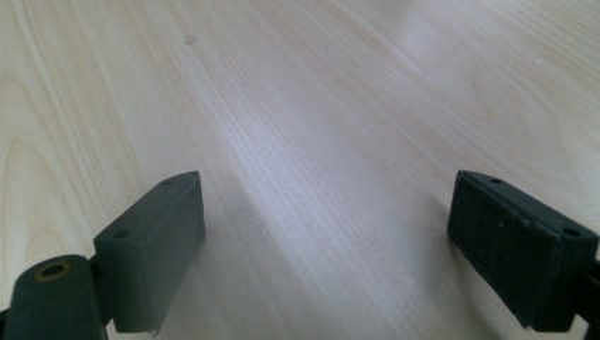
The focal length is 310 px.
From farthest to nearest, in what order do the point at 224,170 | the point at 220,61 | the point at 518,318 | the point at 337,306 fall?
1. the point at 220,61
2. the point at 224,170
3. the point at 337,306
4. the point at 518,318

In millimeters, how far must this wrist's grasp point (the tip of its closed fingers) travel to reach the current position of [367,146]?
24

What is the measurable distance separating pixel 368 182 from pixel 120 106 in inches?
4.18

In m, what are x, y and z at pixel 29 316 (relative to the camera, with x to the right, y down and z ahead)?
(-0.043, 0.023, 0.048)

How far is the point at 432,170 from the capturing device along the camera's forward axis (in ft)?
0.371

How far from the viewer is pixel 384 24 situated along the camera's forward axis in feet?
0.500

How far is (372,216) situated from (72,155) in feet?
0.377

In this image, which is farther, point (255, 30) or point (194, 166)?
point (255, 30)

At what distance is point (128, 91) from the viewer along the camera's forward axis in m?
0.133

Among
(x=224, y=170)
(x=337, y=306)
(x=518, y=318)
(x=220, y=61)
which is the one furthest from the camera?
(x=220, y=61)

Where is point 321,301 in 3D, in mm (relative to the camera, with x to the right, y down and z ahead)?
(7, 40, 92)

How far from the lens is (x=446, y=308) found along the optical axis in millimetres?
91

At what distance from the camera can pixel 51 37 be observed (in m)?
0.150

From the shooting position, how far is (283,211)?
0.348 ft

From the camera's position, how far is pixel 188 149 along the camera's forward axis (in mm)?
119

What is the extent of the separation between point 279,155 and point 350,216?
35 millimetres

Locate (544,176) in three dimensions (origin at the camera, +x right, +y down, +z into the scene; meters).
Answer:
(0.089, 0.002, 0.111)

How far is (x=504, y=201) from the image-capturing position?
6.8 centimetres

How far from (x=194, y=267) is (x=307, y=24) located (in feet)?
0.404

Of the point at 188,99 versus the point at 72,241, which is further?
the point at 188,99

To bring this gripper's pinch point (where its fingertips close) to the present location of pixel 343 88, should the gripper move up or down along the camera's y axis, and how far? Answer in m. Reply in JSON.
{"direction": "up", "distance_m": 0.042}

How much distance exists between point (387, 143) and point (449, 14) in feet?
0.291

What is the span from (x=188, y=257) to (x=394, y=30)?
0.449 feet

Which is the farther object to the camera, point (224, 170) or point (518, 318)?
point (224, 170)

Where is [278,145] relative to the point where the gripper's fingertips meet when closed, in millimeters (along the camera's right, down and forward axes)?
(-17, -16, 7)

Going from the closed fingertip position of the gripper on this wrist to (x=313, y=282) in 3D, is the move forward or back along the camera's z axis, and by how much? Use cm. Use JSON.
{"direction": "back", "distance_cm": 1.7}

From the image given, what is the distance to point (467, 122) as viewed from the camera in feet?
0.404
